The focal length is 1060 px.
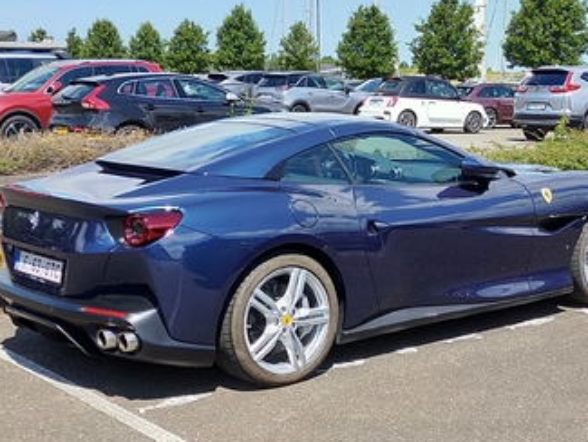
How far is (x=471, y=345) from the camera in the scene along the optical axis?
6377 millimetres

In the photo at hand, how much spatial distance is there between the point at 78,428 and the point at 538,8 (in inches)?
1747

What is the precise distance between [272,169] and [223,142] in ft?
1.67

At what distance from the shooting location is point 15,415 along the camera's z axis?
516cm

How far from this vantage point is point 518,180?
685cm

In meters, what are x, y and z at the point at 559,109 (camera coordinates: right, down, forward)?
(6.03, -2.52, 23.84)

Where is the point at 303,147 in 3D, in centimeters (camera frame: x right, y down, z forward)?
(5, -41, 598)

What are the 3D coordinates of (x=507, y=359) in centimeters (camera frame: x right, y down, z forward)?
(123, 80, 605)

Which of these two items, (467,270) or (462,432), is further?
(467,270)

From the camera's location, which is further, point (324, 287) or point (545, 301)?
point (545, 301)

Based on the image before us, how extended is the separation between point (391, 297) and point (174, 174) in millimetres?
1398

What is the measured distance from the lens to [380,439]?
481cm

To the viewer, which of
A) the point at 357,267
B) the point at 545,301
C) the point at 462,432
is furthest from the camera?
the point at 545,301

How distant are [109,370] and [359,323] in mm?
1411

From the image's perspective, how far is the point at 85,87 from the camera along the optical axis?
58.0ft

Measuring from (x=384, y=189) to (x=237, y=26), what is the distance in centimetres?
4618

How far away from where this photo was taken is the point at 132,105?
17.6m

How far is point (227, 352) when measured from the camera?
5.36m

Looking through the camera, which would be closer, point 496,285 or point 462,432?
point 462,432

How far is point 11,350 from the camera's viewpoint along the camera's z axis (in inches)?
248

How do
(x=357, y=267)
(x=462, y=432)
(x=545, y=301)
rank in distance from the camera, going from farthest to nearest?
(x=545, y=301)
(x=357, y=267)
(x=462, y=432)

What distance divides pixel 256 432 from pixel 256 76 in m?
27.0

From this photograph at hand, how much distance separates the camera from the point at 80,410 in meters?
5.24
